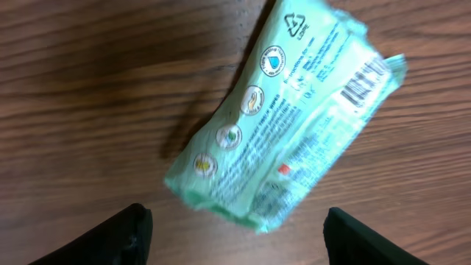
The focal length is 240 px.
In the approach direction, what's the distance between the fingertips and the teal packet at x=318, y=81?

The teal packet at x=318, y=81 is 0.037 m ahead.

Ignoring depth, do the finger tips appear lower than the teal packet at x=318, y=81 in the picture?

Yes.

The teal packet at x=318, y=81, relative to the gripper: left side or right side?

That's right.

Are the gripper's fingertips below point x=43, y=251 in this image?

No.

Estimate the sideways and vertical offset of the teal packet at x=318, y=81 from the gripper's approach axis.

The gripper should go 0.038 m to the right and 0.046 m up.

